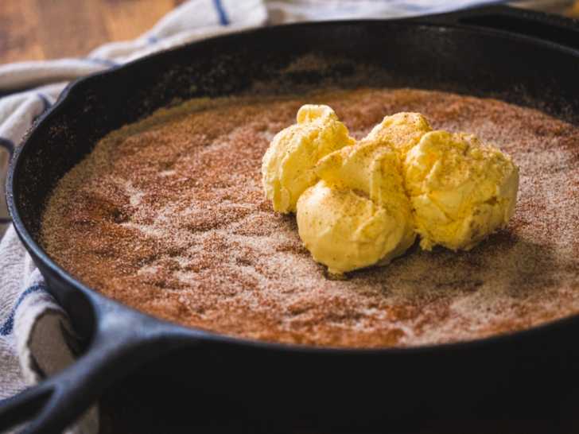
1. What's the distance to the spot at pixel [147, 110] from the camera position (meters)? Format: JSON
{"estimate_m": 0.723}
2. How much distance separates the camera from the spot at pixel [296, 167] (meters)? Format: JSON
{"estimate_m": 0.583}
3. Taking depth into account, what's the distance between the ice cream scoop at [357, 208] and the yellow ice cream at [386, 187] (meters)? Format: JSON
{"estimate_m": 0.018}
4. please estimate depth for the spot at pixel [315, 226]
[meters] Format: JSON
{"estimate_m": 0.553}
